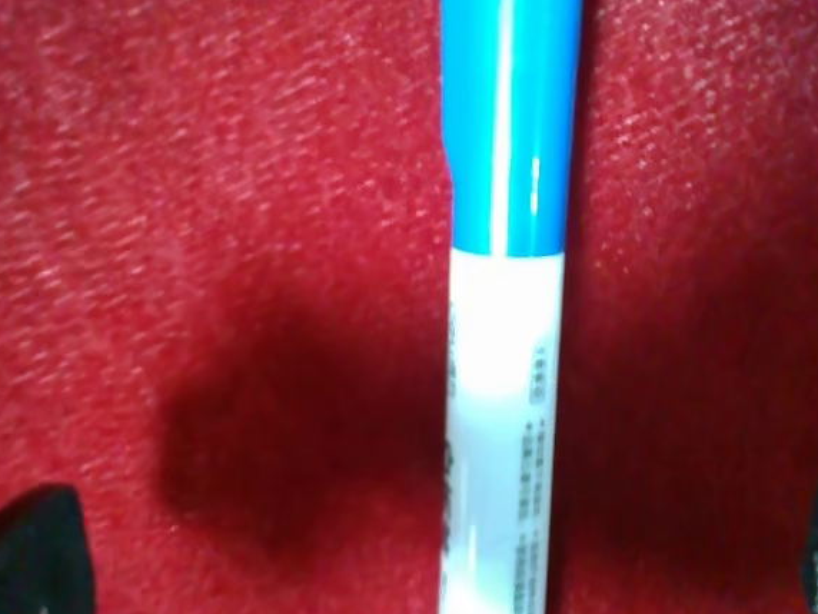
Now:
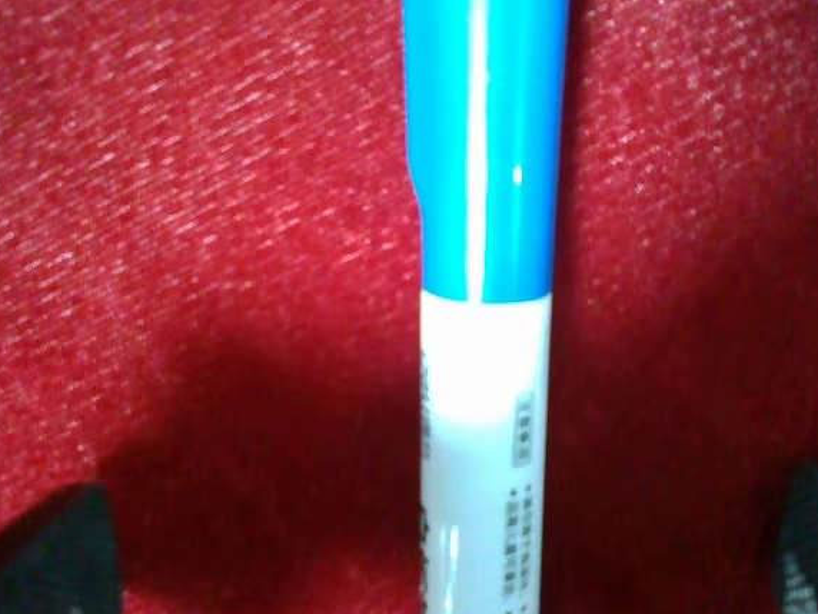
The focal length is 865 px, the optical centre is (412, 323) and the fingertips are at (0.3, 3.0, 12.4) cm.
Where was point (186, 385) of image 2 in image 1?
[239, 335]
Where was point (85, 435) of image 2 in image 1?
[147, 380]
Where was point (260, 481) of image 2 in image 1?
[301, 423]
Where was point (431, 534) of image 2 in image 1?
[455, 465]
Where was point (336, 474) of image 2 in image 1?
[369, 417]
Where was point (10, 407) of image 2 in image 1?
[82, 353]
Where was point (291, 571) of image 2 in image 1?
[325, 507]
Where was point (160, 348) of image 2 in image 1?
[218, 302]
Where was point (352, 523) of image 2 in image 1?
[382, 463]
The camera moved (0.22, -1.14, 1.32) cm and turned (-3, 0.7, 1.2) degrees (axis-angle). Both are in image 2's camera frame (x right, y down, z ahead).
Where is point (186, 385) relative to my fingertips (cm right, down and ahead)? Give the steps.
In image 1: (239, 335)
Lens distortion: small
Without the rotation = (239, 335) rotated by (3, -0.7, -1.2) degrees = (228, 293)
Shift in y = 293 - 385 = -92 px
Pixels from centre = 293 - 323 = -30 px
Depth = (focal length * move down - pixels from centre * move ahead) / shift = (865 * (-1.14) - (-30) * 1.32) / (-92) = (-986.1 - (-39.6)) / (-92) = -946.5 / (-92) = 10.3 cm
Right of the camera = (x - centre x) * depth / focal length = (186 - 412) * 10.3 / 865 = -2.7 cm
Down from the camera = (y - centre y) * depth / focal length = (385 - 323) * 10.3 / 865 = 0.7 cm
From the fingertips = (right, down, depth) - fingertips = (-2.7, 0.7, 10.3) - (0.3, 3.0, 12.4) = (-3.0, -2.3, -2.1) cm
Would the fingertips close on that exact spot? no
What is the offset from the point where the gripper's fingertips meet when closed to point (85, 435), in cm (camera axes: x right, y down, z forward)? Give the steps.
In image 1: (147, 380)
Lens distortion: small
Without the rotation = (147, 380) rotated by (3, -0.7, -1.2) degrees = (137, 340)
Shift in y = 340 - 435 = -95 px
Pixels from centre = 340 - 323 = 17 px
Depth = (focal length * move down - pixels from centre * move ahead) / shift = (865 * (-1.14) - 17 * 1.32) / (-95) = (-986.1 - 22.44) / (-95) = -1008.54 / (-95) = 10.6 cm
Right of the camera = (x - centre x) * depth / focal length = (85 - 412) * 10.6 / 865 = -4.0 cm
Down from the camera = (y - centre y) * depth / focal length = (435 - 323) * 10.6 / 865 = 1.4 cm
From the fingertips = (right, down, depth) - fingertips = (-4.0, 1.4, 10.6) - (0.3, 3.0, 12.4) = (-4.3, -1.6, -1.8) cm
Would the fingertips close on that exact spot? no
